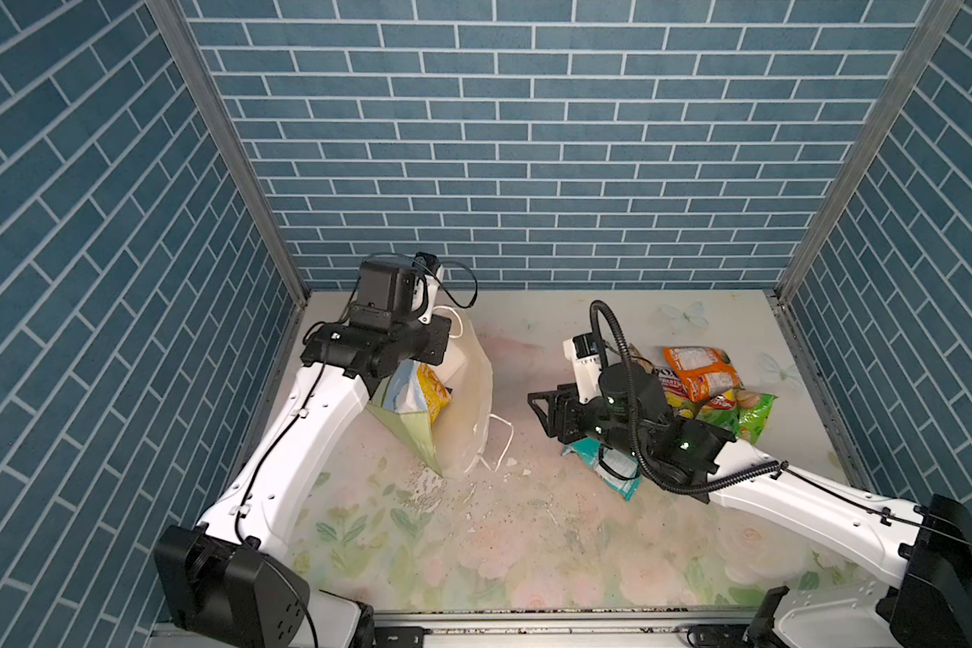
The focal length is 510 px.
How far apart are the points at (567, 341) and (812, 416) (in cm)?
64.4
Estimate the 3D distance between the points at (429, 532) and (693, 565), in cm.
44.6
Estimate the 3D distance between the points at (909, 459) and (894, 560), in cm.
57.1
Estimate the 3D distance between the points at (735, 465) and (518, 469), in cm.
48.8
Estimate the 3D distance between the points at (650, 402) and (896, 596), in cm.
26.7
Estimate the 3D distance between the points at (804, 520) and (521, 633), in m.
0.490
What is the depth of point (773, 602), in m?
0.669
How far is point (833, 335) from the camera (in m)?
1.107
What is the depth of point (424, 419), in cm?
76.1
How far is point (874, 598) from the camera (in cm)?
50.9
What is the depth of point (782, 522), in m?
0.512
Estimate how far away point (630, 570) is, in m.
0.835
